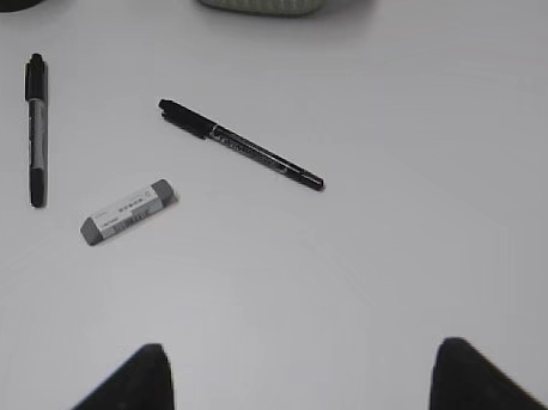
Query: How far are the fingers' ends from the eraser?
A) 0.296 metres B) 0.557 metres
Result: A
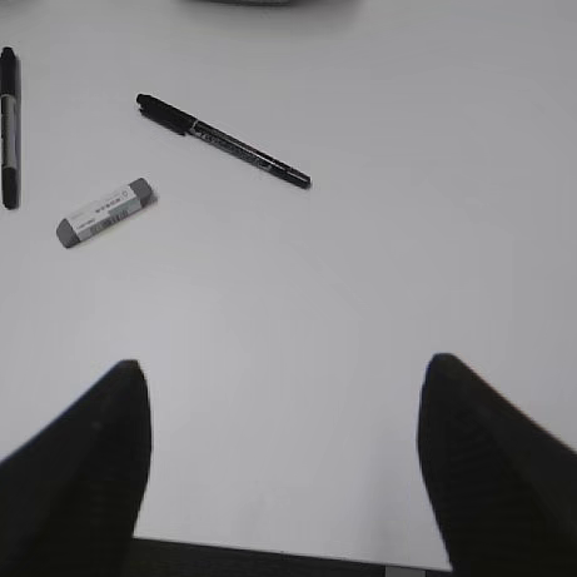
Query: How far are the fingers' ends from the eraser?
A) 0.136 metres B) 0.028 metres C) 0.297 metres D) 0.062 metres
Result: C
